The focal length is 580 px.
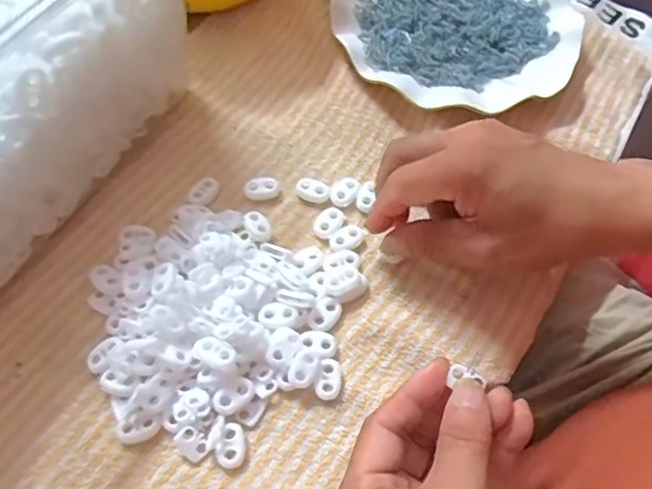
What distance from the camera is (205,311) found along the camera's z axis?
0.315 m

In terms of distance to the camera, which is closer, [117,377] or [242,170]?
[117,377]

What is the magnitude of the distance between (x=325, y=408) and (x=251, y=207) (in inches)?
5.43

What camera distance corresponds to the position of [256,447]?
302mm

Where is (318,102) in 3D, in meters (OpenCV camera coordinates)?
(-0.005, -0.102, 0.420)

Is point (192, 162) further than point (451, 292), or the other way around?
point (192, 162)

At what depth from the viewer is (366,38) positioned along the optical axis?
16.73 inches

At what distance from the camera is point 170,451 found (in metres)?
0.301

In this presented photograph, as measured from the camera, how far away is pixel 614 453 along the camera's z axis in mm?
265

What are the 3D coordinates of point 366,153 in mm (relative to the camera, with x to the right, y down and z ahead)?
(28, -63, 400)

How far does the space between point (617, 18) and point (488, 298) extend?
28.9 cm

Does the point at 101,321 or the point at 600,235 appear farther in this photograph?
the point at 101,321

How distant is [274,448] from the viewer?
30.2 cm

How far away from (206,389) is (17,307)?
0.129 meters

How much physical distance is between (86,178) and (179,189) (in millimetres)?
58

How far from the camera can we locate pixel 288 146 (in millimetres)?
397

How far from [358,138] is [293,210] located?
0.241ft

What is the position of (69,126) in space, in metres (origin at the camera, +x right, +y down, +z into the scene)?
(-0.136, -0.063, 0.317)

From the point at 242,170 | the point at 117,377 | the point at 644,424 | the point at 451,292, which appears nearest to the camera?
the point at 644,424

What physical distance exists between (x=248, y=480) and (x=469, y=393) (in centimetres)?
12.2

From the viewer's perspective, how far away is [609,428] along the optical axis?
0.281 metres

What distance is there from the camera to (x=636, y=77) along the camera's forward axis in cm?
43.4

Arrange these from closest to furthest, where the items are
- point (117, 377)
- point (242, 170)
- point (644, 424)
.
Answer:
1. point (644, 424)
2. point (117, 377)
3. point (242, 170)
